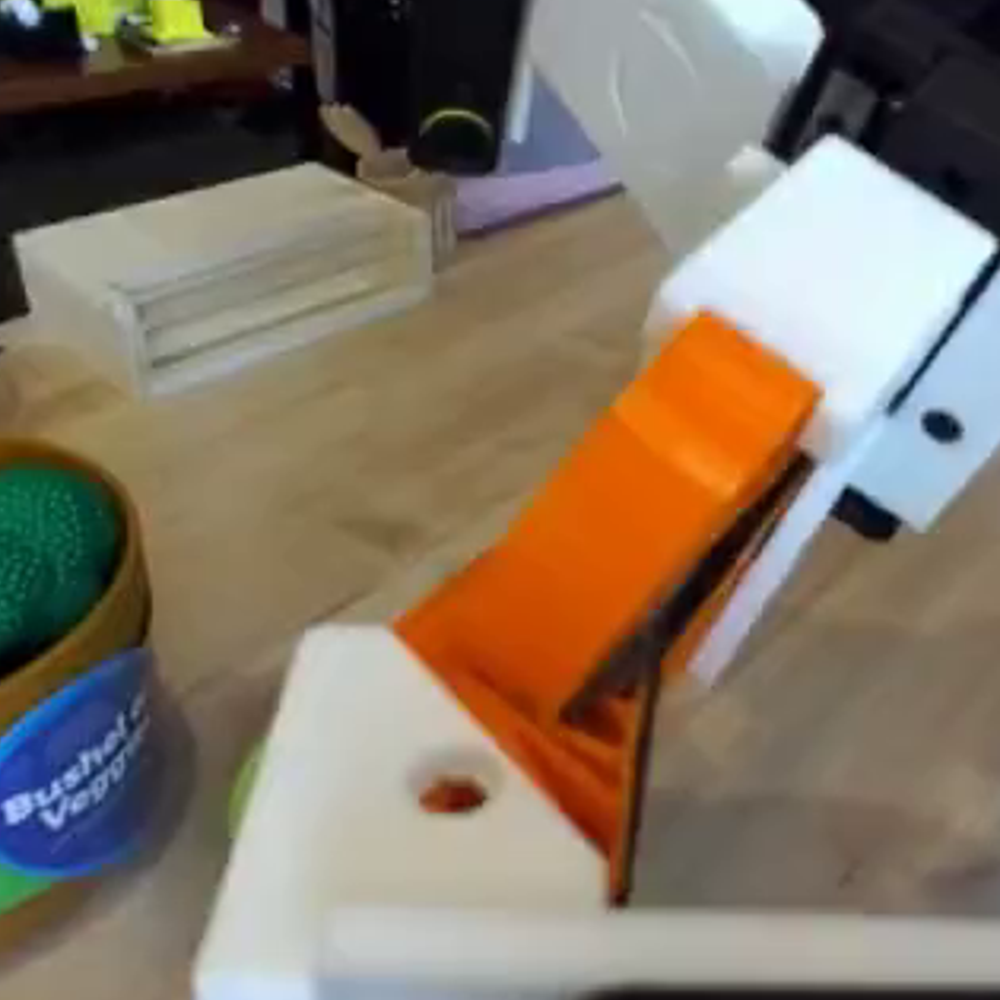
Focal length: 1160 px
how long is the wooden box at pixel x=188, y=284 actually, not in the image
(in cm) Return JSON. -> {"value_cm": 20.9}
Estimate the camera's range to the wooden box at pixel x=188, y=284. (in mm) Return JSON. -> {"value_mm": 576}
